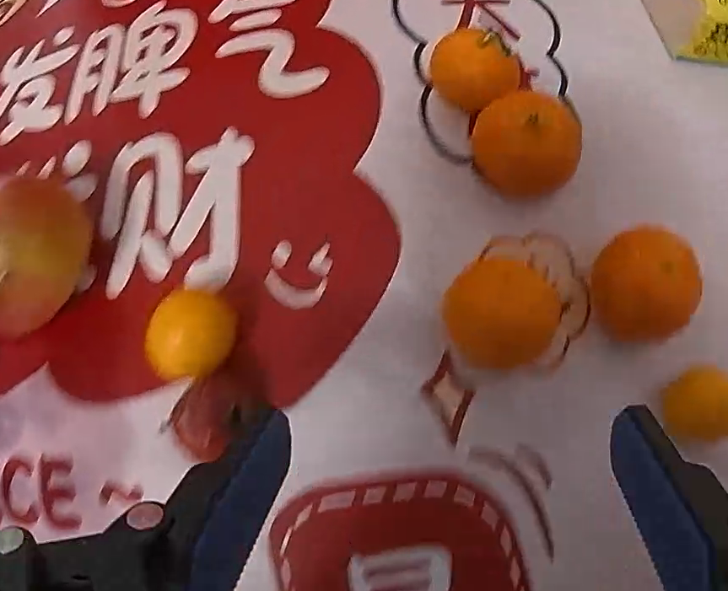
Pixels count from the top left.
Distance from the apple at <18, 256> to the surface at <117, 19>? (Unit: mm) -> 173 mm
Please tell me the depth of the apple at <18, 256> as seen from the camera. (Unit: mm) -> 160 mm
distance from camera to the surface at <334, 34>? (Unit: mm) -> 239 mm
